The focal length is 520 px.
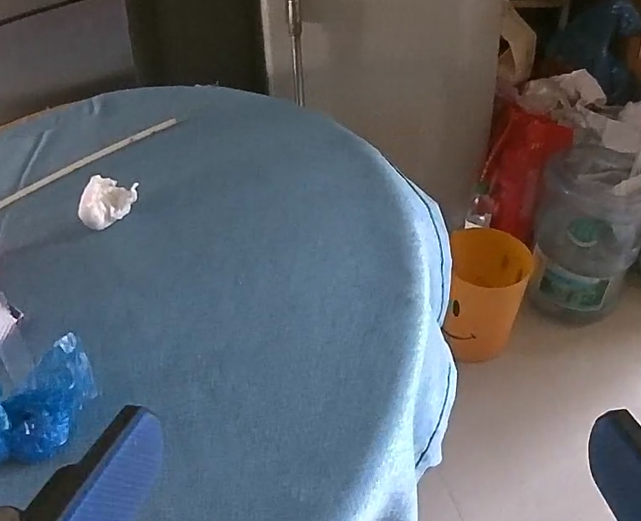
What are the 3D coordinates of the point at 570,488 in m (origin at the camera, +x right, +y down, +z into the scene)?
(0.448, 0.423, 0.795)

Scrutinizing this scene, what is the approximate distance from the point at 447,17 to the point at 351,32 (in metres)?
0.200

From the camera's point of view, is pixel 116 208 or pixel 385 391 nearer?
pixel 385 391

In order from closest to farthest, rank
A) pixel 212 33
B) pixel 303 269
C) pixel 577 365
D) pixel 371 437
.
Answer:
1. pixel 371 437
2. pixel 303 269
3. pixel 577 365
4. pixel 212 33

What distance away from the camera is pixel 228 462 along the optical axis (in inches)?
11.08

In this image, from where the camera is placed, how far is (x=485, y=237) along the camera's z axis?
103.3 centimetres

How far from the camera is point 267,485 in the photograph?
269 mm

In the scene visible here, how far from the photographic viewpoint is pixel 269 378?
327 mm

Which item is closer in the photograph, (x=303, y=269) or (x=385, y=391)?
(x=385, y=391)

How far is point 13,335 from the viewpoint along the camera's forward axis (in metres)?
0.370

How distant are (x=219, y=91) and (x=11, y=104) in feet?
1.413

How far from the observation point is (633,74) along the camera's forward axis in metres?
1.150

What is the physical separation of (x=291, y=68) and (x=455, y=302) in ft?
1.763

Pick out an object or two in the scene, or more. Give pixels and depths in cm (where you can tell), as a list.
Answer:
- orange smiley bin (485, 293): 91.1 cm
- water jug (590, 247)

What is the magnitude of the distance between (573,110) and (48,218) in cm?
106.5

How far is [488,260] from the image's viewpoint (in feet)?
3.402

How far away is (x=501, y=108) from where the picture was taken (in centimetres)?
112.2

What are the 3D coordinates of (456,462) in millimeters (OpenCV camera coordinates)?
(243, 373, 869)
